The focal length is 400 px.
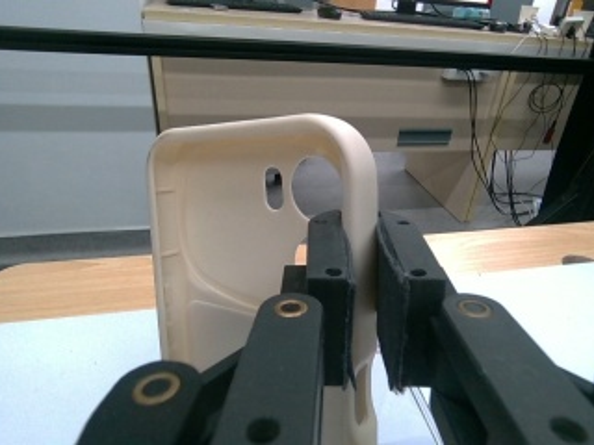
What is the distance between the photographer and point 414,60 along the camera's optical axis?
98.1 cm

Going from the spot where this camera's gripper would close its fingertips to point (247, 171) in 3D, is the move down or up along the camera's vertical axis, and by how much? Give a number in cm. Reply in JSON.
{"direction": "up", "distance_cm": 2.2}

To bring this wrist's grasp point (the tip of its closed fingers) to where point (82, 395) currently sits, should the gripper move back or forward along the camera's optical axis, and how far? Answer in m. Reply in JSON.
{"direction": "forward", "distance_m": 0.122}

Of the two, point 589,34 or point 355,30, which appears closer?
point 355,30

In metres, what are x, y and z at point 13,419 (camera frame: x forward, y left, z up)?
(0.221, 0.150, -0.105)

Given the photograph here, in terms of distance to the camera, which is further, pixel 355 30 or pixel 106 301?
pixel 355 30

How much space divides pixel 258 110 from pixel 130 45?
1.629 feet

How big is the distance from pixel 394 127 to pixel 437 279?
143.2cm

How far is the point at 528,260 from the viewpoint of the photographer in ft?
1.320

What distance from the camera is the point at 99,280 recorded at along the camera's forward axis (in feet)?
1.139

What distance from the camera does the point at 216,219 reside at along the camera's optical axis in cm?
13.3

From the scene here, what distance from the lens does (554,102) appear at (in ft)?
4.857

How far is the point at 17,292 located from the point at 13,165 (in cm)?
109.2

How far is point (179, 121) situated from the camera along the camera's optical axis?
4.181 feet

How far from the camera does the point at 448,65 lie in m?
0.993

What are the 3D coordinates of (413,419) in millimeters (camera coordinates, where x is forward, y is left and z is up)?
(224, -66, -112)

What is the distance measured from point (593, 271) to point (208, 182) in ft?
1.248

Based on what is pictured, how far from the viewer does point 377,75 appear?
1.295 metres

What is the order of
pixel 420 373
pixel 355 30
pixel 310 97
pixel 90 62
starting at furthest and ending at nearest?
pixel 310 97, pixel 355 30, pixel 90 62, pixel 420 373

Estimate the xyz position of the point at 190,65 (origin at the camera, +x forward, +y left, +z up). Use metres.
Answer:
(1.187, 0.309, 0.457)

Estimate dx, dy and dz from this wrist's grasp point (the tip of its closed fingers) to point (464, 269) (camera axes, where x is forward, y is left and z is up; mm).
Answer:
(270, -148, -39)

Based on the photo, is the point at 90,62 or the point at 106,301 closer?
the point at 106,301

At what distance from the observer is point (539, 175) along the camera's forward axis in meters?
1.656

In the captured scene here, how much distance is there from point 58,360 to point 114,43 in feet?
2.563

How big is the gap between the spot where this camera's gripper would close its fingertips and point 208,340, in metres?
0.067

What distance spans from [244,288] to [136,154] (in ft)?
4.102

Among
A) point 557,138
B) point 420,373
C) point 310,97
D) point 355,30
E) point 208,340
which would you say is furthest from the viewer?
point 557,138
